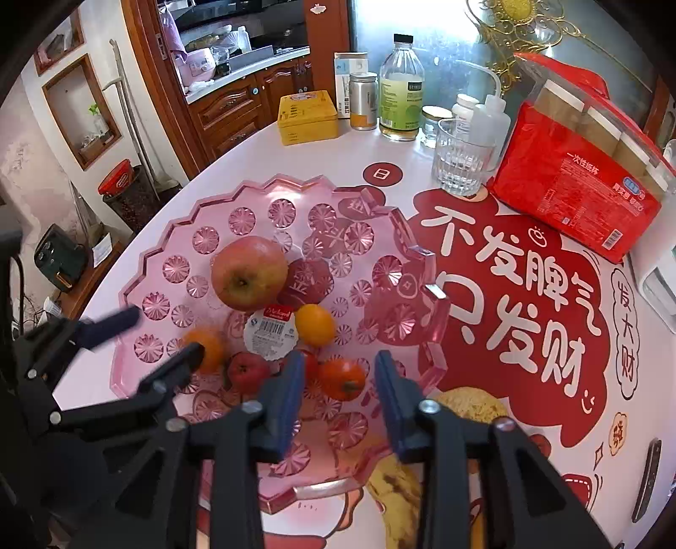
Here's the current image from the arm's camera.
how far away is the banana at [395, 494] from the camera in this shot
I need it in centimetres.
Close to 12.9 centimetres.
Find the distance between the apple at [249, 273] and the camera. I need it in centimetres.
About 19.5 centimetres from the camera.
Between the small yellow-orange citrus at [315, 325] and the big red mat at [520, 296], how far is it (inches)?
Estimated: 8.6 inches.
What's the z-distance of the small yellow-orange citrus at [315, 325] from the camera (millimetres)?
Its depth is about 198 millimetres.
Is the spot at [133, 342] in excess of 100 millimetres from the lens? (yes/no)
Yes
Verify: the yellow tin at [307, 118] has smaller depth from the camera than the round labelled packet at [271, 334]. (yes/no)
No
